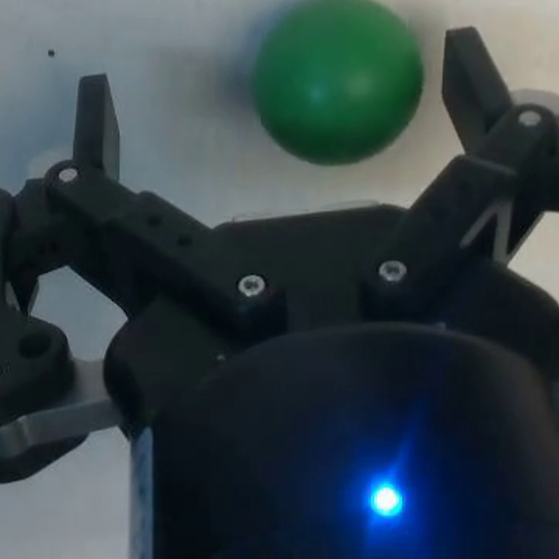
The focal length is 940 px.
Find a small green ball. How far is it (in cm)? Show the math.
Position in the image: (336, 76)
Endpoints: (250, 93), (422, 62)
Size in pixels = √((422 − 250)² + (93 − 62)²) = 175 px
Real size ≈ 4.4 cm
Depth = focal length × real size / size in pixels = 940 × 4.4 / 175 = 23.6 cm
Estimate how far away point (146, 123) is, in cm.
28.7
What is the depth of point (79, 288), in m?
0.34
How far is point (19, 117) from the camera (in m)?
0.29
